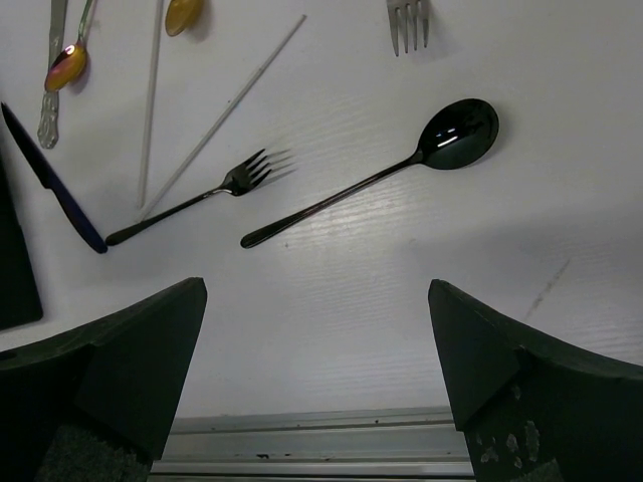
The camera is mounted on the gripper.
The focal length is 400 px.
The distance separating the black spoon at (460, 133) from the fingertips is 0.15 metres.
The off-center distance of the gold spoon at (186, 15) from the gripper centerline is 0.11 metres left.
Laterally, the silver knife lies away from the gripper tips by 0.29 metres left.
